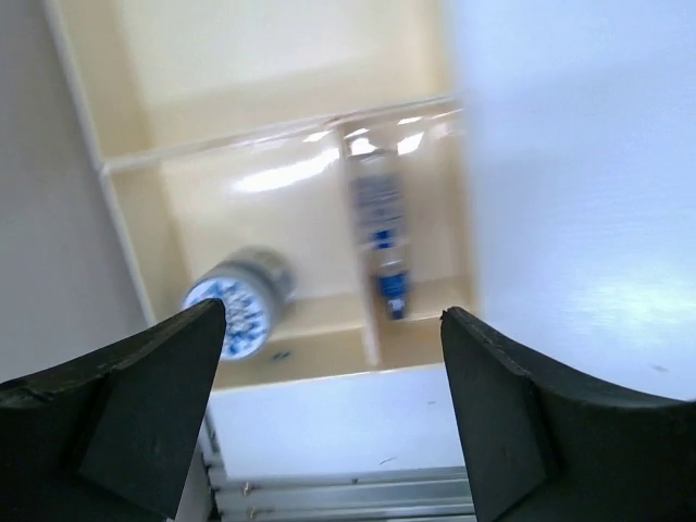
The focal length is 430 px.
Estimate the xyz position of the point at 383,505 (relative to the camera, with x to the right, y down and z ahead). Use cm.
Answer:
(3.4, 23.2, 40.9)

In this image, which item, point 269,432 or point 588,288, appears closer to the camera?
point 588,288

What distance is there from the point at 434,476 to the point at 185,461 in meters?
0.33

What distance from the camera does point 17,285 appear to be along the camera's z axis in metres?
0.26

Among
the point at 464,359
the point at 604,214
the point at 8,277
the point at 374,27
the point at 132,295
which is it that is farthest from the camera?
the point at 132,295

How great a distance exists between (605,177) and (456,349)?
255 millimetres

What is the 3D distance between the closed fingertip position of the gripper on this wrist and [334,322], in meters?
0.21

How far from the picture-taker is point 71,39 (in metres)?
0.25

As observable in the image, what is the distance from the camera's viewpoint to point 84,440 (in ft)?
0.24

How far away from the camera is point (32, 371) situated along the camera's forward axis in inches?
10.54

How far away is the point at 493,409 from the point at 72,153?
1.144ft

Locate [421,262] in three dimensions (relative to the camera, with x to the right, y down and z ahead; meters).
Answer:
(0.057, -0.002, 0.335)

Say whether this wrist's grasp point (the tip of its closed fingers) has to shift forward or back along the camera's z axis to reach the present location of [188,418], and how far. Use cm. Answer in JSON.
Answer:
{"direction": "back", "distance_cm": 3.0}

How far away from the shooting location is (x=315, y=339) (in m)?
0.35

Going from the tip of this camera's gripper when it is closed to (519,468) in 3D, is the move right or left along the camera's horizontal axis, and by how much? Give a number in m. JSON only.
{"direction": "right", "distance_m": 0.039}

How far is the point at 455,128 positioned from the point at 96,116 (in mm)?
238

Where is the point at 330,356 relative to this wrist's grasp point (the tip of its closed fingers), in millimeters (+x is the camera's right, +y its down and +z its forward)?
(-7, 51, 166)

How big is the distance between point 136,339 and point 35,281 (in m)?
0.23

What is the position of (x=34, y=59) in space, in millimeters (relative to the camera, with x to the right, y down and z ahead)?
(-219, -144, 295)

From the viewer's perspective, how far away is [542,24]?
28.7cm

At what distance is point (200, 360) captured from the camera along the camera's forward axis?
12.8 cm

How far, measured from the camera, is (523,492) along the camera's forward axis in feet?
0.26

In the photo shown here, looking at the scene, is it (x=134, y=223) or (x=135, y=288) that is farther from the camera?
(x=135, y=288)

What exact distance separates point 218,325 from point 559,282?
0.28 meters

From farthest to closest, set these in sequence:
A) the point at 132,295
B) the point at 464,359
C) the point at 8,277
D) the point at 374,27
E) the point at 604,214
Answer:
the point at 132,295 → the point at 604,214 → the point at 374,27 → the point at 8,277 → the point at 464,359

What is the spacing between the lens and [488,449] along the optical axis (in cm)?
10.0
